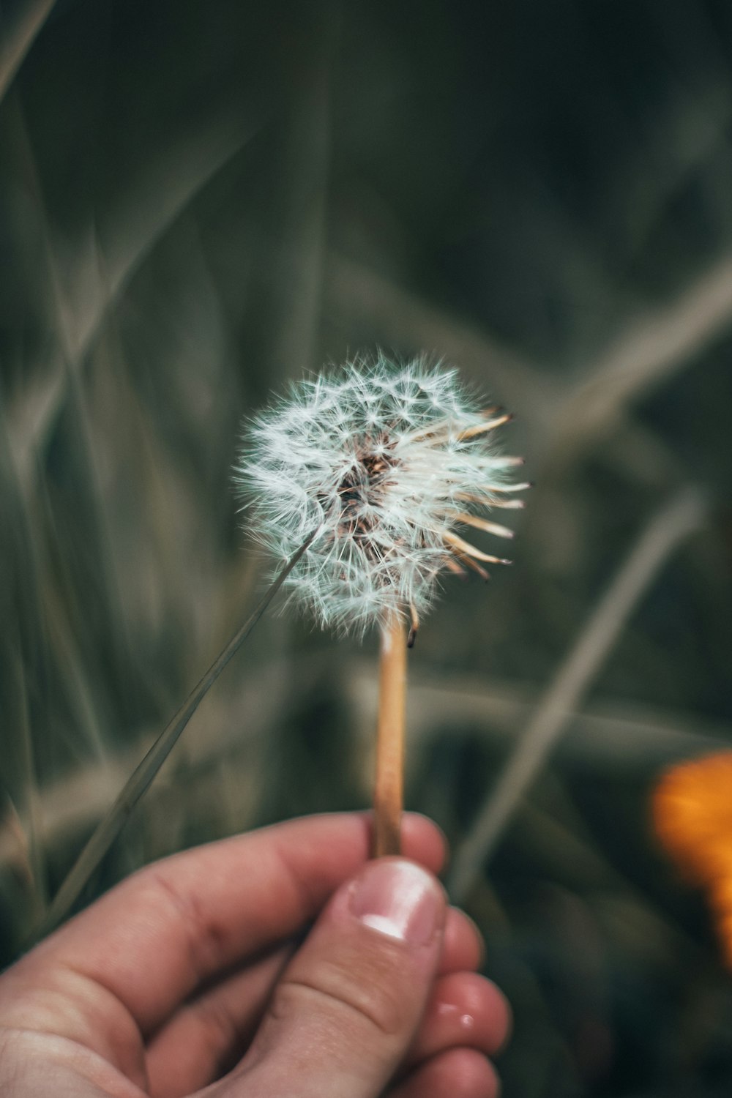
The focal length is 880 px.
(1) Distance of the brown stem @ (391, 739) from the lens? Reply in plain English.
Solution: Roughly 0.145 m from the viewpoint.
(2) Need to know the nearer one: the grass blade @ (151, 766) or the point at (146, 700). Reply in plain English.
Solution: That's the grass blade @ (151, 766).
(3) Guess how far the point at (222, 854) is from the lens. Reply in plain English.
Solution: Estimated at 0.203 m.
